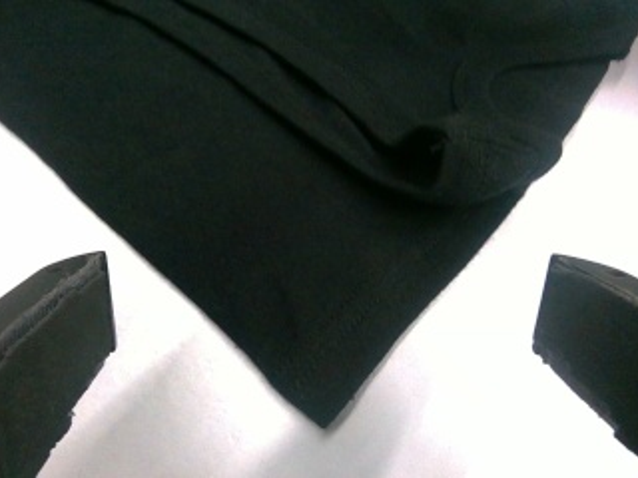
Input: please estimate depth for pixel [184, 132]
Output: That's 0.155 meters.
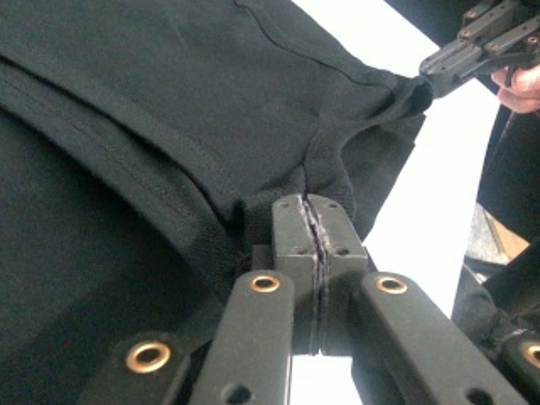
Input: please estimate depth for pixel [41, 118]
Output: That's 0.147 meters.
